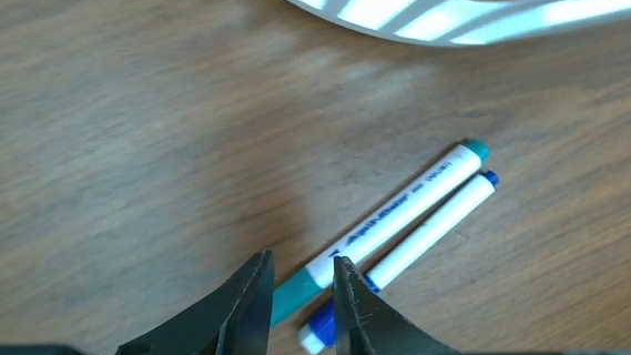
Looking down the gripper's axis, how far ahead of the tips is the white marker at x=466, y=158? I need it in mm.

Estimated 52 mm.

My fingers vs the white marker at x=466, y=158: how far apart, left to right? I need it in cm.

It's 6.8 cm to the right.

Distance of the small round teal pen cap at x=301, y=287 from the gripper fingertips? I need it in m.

Something like 0.037 m.

